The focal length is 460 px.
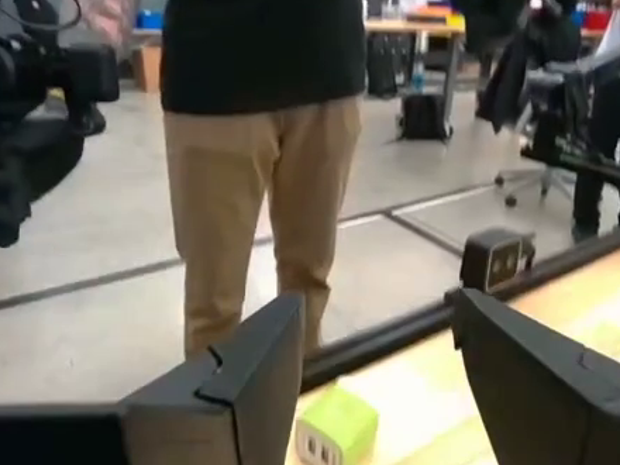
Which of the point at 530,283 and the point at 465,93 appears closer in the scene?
the point at 530,283

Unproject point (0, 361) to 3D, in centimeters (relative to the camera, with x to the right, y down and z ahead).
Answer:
(-99.7, 41.7, 154.9)

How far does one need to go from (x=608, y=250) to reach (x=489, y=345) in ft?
1.63

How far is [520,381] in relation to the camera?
74 millimetres

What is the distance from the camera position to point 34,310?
70.94 inches

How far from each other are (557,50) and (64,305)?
9.383 feet

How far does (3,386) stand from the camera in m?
1.45

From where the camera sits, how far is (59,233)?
7.798 feet

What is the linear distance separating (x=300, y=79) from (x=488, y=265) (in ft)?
1.57

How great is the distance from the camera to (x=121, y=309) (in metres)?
1.81

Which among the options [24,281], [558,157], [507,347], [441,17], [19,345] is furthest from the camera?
[441,17]

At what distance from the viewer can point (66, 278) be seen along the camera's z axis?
6.518 ft

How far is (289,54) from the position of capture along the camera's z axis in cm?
70.8

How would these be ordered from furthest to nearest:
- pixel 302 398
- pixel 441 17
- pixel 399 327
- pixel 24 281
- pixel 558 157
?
1. pixel 441 17
2. pixel 24 281
3. pixel 558 157
4. pixel 399 327
5. pixel 302 398

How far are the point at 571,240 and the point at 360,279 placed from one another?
1.27m

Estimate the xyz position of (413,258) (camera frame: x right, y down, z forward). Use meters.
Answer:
(0.507, 0.126, 2.198)

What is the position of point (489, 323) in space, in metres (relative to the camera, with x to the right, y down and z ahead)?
(0.034, 0.017, 0.085)

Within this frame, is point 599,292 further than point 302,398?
Yes

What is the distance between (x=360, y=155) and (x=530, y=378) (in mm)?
3742

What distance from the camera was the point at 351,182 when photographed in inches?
123.68

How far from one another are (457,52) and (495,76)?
49.36 inches

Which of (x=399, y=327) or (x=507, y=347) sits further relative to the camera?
(x=399, y=327)

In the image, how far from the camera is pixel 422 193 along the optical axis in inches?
117.13
